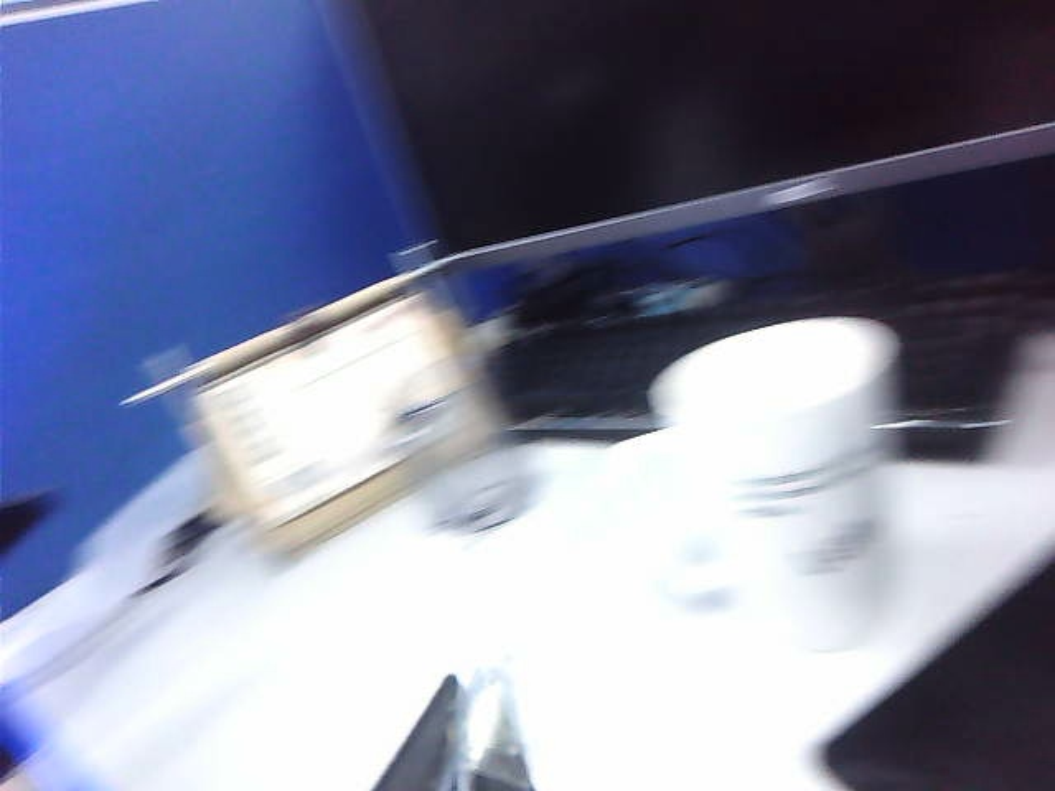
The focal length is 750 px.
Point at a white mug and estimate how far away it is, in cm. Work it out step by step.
Pixel: (752, 388)
Edge pixels: (759, 615), (776, 326)
Size in the image = sqrt((776 - 759)**2 + (615 - 326)**2) = 289 px
Physical size ~ 12.7 cm
Distance = focal length * physical size / size in the image = 750 * 12.7 / 289 = 33.0 cm
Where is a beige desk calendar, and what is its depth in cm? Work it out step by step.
Pixel: (299, 404)
Edge pixels: (213, 471), (451, 366)
Size in the image = sqrt((451 - 213)**2 + (471 - 366)**2) = 260 px
Physical size ~ 19.4 cm
Distance = focal length * physical size / size in the image = 750 * 19.4 / 260 = 56.0 cm
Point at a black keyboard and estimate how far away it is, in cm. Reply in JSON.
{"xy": [572, 379], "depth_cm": 58.9}
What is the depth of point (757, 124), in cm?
46.6
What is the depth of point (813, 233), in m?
0.58
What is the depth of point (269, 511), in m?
0.55
